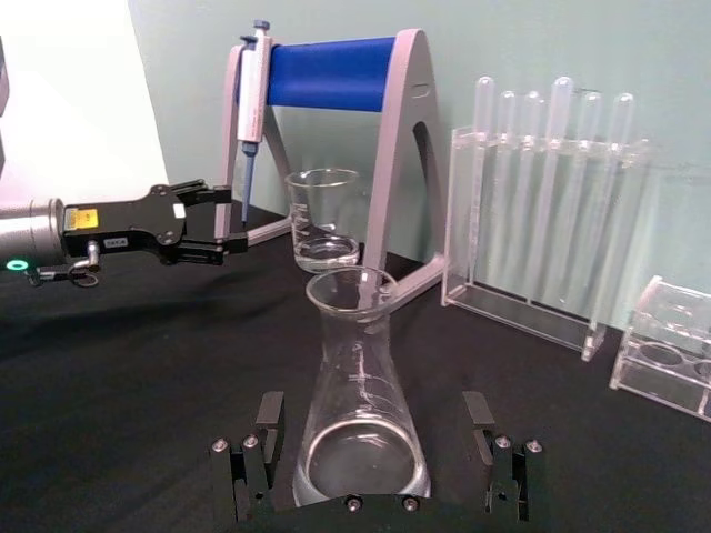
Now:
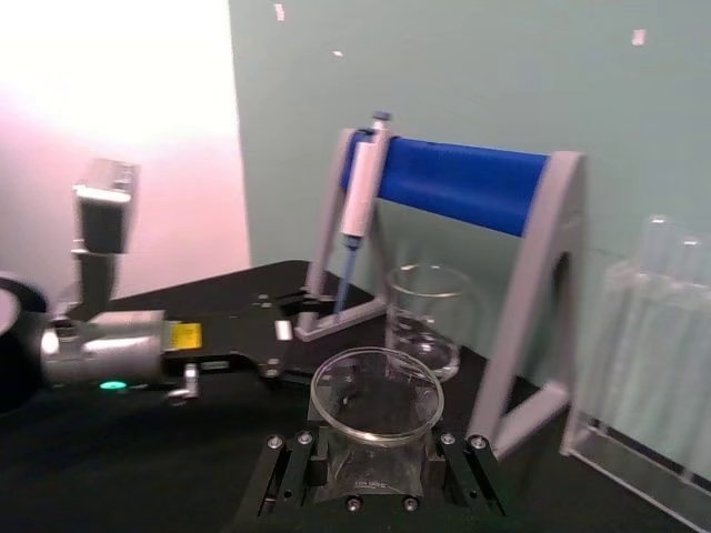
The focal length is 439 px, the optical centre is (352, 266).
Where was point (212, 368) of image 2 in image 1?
[113, 246]
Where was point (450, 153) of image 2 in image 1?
[322, 50]
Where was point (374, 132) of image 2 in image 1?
[256, 40]
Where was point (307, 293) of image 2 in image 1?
[202, 185]
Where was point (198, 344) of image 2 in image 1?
[95, 224]
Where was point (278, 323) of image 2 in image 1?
[174, 205]
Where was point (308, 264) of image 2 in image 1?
hidden
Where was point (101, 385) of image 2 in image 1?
[7, 265]
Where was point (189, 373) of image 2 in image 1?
[90, 248]
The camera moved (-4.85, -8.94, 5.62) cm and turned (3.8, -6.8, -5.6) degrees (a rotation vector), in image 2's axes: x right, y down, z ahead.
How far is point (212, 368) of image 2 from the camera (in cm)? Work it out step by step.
In image 1: (113, 246)
Lens distortion: small
Without the rotation = (113, 246) rotated by (-3.8, 6.8, 5.6) degrees = (179, 256)
Parallax in y = 256 - 368 = -112 px
Pixels from centre = 256 - 266 = -10 px
Depth = (focal length * move down - pixels from centre * move ahead) / parallax = (439 * (-8.94) - (-10) * 5.62) / (-112) = (-3924.66 - (-56.2)) / (-112) = -3868.46 / (-112) = 34.5 cm
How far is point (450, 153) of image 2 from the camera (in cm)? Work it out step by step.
In image 1: (322, 50)
Lens distortion: small
Without the rotation = (322, 50) rotated by (-3.8, 6.8, 5.6) degrees = (393, 85)
Parallax in y = 85 - 153 = -68 px
Pixels from centre = 85 - 266 = -181 px
Depth = (focal length * move down - pixels from centre * move ahead) / parallax = (439 * (-8.94) - (-181) * 5.62) / (-68) = (-3924.66 - (-1017.22)) / (-68) = -2907.44 / (-68) = 42.8 cm
